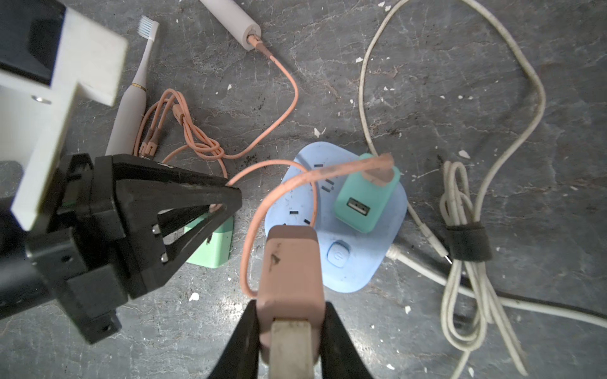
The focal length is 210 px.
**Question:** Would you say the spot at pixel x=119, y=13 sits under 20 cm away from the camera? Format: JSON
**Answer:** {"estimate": false}

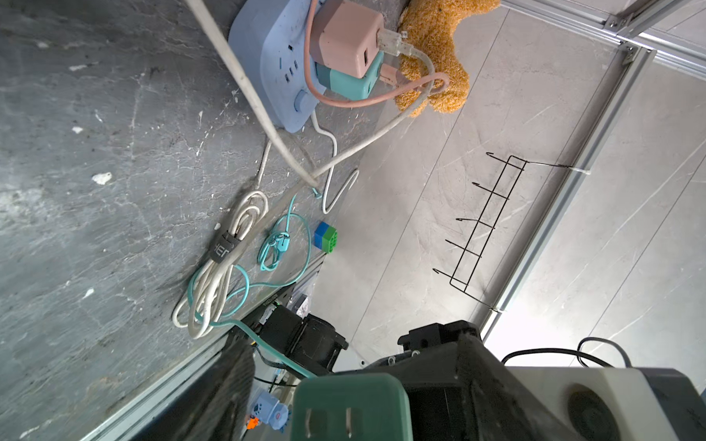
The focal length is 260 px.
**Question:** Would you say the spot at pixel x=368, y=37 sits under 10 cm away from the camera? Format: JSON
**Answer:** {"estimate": false}

